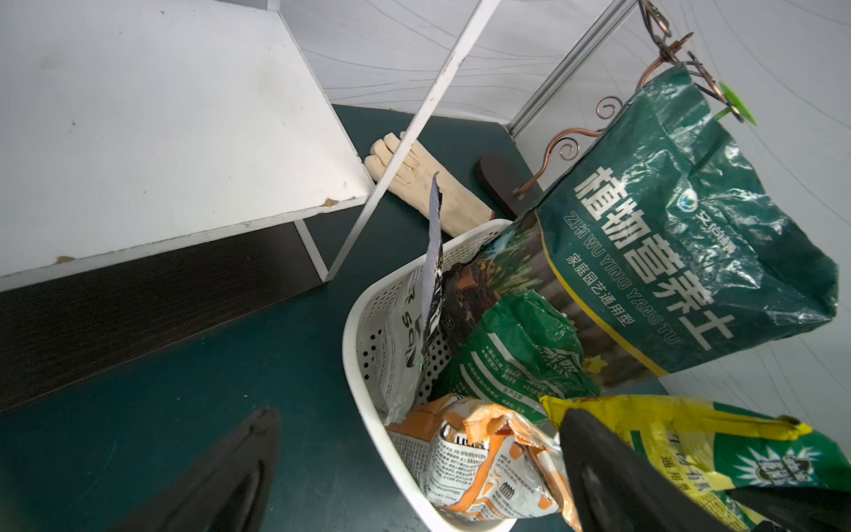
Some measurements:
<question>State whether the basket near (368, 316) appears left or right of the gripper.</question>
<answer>Looks like left.</answer>
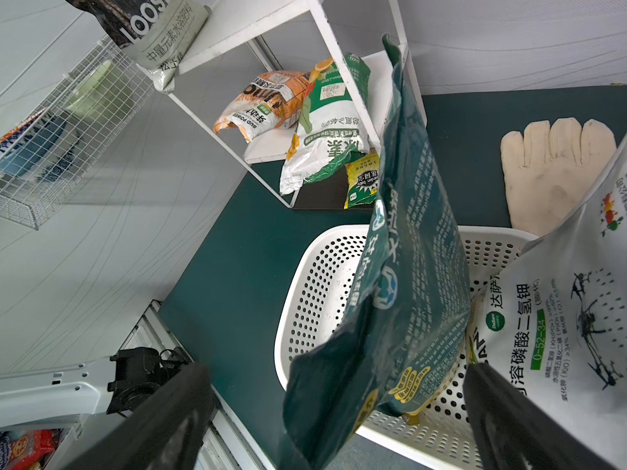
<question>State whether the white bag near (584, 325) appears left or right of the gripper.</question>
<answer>Looks like right.</answer>
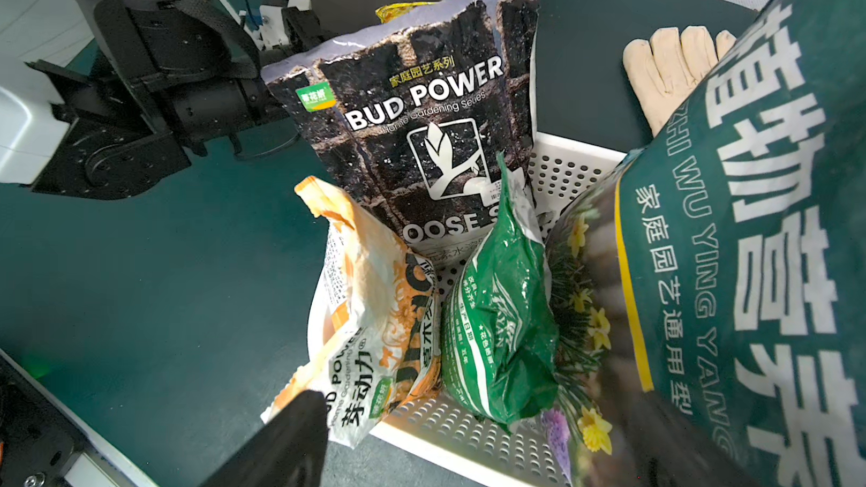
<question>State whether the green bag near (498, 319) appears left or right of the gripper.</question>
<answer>Looks like right.</answer>
